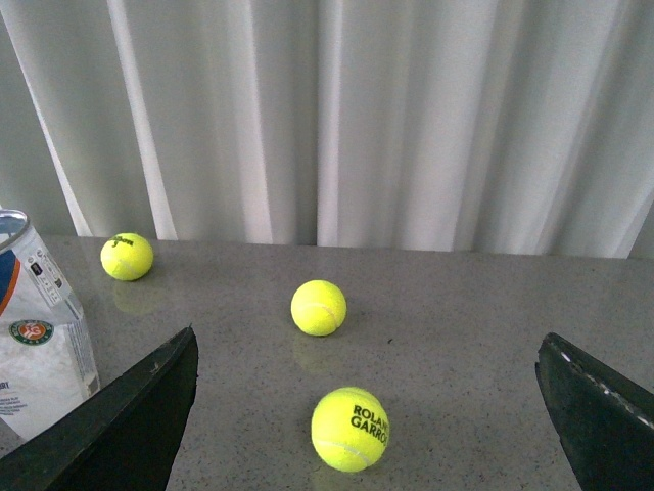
The fingertips lie closer to one of the ball at (348,428) and the can at (41,343): the ball.
